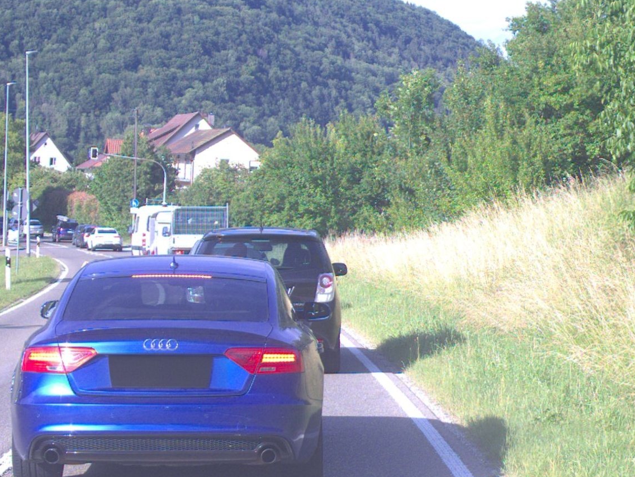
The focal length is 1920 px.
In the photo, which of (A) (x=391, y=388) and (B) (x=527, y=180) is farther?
(B) (x=527, y=180)

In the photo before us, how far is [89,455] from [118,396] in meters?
0.35

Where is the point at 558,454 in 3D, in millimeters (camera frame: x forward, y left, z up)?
(12044, -1523, -1358)

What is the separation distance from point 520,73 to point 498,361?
136 feet

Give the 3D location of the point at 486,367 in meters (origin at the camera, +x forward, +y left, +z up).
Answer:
(19.55, -1.73, -1.31)

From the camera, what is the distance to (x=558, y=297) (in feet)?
78.1

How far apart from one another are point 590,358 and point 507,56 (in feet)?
155

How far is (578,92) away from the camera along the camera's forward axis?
58.5 m

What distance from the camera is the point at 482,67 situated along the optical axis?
57703mm

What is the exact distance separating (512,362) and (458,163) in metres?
37.1

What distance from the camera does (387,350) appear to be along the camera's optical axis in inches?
1013

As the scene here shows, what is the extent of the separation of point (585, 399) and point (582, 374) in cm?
208

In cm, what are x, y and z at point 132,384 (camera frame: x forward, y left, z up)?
(1042, 100, -78)

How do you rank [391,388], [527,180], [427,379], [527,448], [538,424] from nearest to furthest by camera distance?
1. [527,448]
2. [538,424]
3. [391,388]
4. [427,379]
5. [527,180]

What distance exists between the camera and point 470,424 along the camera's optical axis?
15671 mm

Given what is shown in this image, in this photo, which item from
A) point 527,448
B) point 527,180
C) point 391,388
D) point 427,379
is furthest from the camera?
point 527,180

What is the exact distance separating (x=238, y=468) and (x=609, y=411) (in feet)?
14.8

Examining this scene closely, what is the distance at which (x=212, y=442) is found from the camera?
10.3m

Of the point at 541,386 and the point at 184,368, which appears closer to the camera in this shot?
the point at 184,368

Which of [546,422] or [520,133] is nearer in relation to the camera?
[546,422]

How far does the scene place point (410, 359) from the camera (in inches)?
923

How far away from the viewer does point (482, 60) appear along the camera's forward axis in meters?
57.6

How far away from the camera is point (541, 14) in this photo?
209 feet
